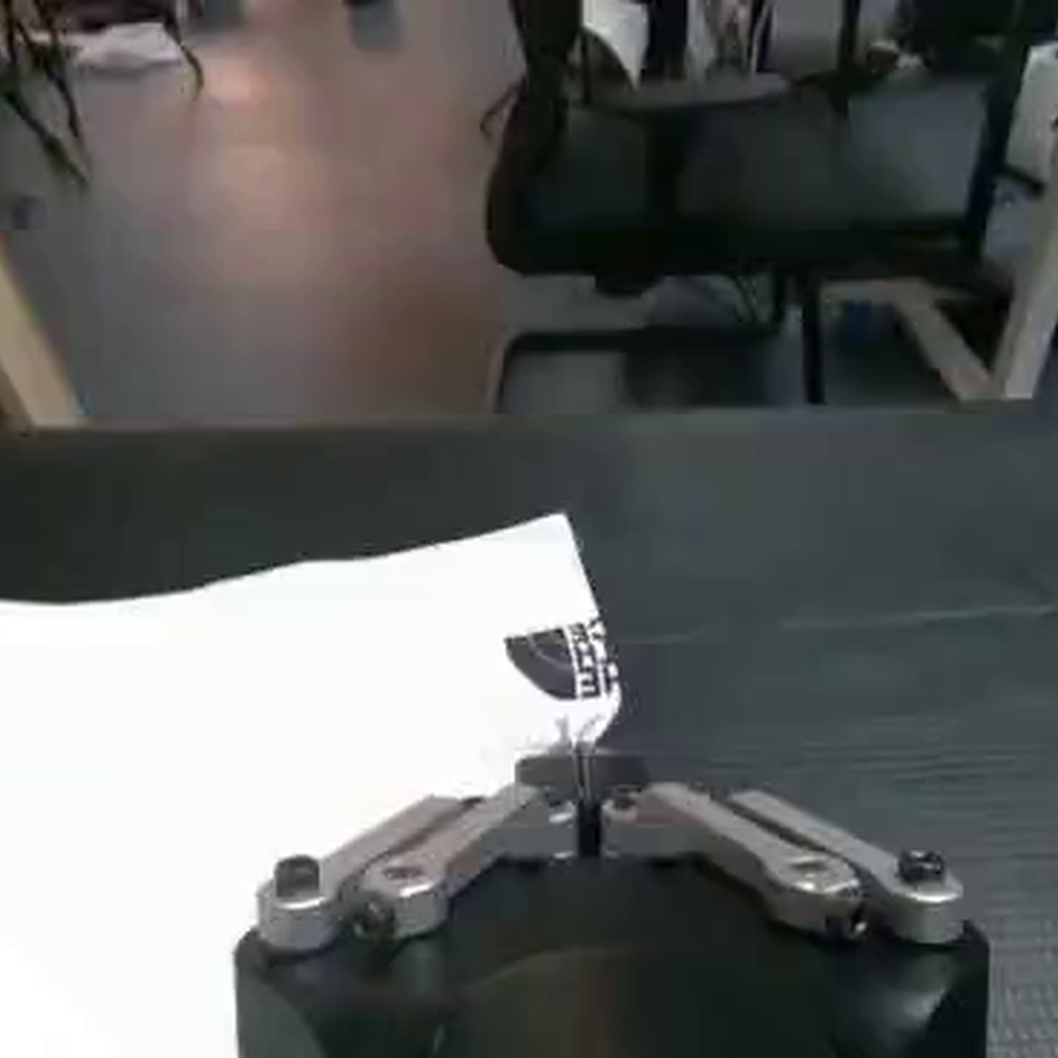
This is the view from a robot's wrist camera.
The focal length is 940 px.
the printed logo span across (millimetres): 23
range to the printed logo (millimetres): 247
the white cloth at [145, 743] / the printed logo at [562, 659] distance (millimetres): 108
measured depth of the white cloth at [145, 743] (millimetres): 236
